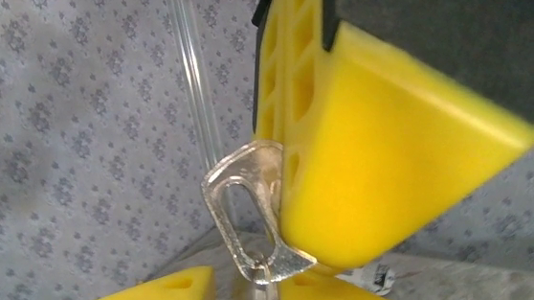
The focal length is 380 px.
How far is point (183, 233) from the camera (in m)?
0.870
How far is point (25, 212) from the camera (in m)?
0.586
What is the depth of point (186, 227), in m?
0.877
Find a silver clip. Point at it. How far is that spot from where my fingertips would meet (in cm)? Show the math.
Where the fingertips would meet: at (237, 284), depth ≈ 9.3 cm
Silver clip: at (252, 168), depth ≈ 7.2 cm
Ahead = object depth − fingertip depth = 7.2 − 9.3 = -2.1 cm
Right of the fingertips ≈ 0.2 cm
Down from the fingertips ≈ -3.0 cm
Distance = √(ahead² + right² + down²) = √((-2.1)² + 0.2² + (-3.0)²) = 3.7 cm
